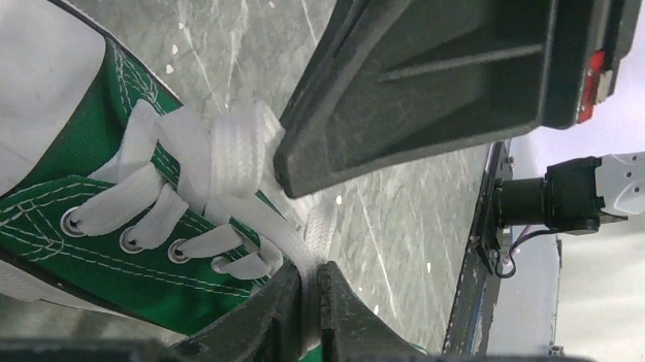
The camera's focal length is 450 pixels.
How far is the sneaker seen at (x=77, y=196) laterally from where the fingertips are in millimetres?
65 left
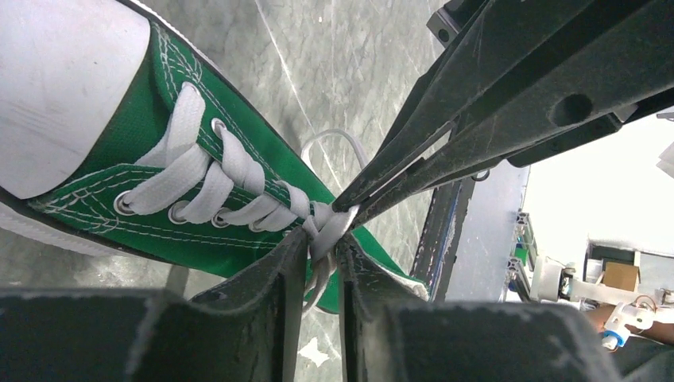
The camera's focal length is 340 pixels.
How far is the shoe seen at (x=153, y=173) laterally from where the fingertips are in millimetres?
54 left
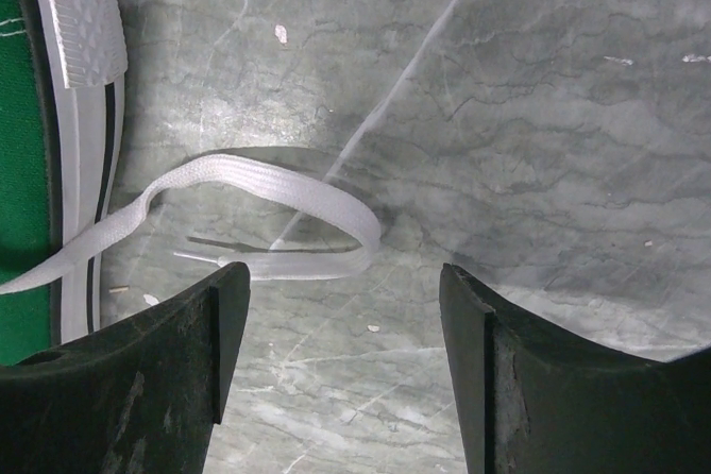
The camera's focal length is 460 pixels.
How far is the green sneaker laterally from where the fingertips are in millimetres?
78 left
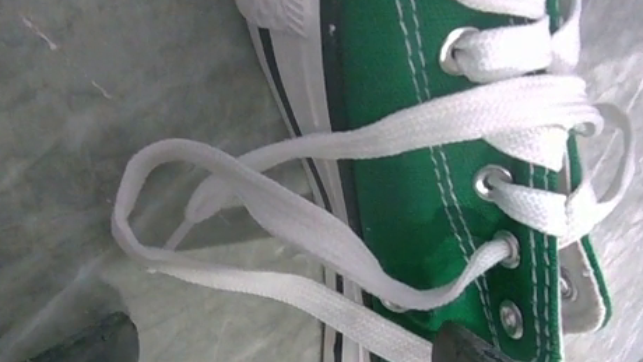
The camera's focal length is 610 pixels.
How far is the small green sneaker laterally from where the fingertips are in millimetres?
25 right
